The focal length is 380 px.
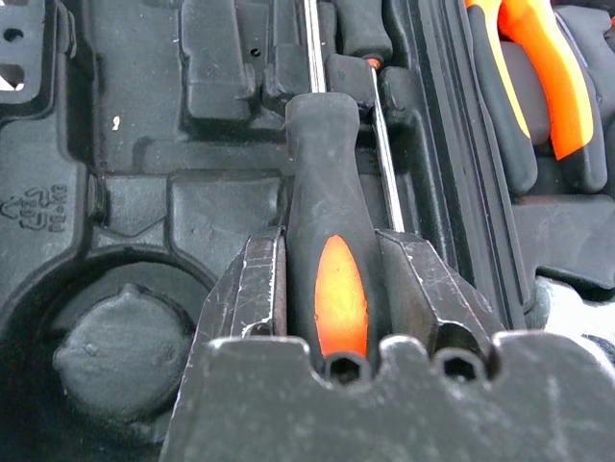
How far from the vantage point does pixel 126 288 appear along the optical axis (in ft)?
0.342

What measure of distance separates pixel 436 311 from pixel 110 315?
84mm

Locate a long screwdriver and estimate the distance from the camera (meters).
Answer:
(329,260), 0.078 meters

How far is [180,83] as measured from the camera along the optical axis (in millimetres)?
138

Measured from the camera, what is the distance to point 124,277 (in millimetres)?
108

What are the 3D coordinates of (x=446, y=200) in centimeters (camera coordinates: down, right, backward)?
(-1.0, 4.9, -13.1)

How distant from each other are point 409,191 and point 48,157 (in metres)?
0.114

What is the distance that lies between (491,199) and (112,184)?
12.2cm

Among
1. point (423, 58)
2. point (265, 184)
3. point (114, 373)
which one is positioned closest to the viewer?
point (114, 373)

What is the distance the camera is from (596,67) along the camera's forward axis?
0.162 m

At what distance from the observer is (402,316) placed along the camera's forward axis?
7.1 cm

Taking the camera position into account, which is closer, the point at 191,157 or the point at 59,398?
the point at 59,398

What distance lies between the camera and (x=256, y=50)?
0.465 ft

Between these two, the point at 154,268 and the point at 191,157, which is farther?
the point at 191,157

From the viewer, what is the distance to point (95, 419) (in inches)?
3.74

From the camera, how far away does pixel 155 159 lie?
129mm

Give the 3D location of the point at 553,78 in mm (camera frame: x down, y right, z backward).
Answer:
(-62, 104, -158)

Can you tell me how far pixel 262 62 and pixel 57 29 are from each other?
0.064 m
